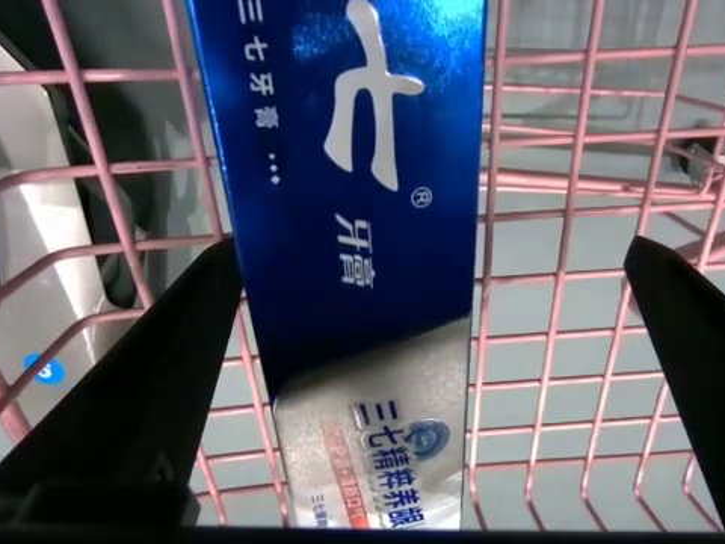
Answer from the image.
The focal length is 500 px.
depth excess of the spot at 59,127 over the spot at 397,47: 466 millimetres
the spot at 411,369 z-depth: 93 millimetres
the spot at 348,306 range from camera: 84 millimetres
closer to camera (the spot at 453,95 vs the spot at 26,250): the spot at 453,95
